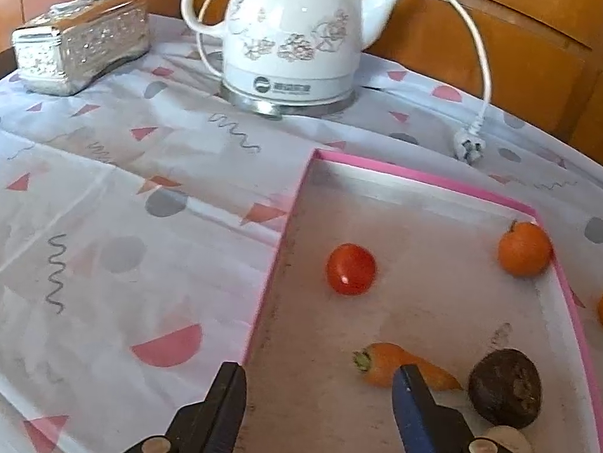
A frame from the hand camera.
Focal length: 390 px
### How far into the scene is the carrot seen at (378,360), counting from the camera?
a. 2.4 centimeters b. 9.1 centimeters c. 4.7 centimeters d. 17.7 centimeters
d

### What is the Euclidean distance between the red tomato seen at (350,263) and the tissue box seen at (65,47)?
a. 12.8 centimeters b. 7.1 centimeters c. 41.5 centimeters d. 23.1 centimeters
c

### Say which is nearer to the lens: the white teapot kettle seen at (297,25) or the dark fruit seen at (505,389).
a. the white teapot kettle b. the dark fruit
b

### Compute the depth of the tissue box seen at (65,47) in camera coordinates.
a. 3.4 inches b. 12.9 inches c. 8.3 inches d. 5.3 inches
b

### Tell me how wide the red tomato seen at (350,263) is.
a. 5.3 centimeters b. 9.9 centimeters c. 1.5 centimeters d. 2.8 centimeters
d

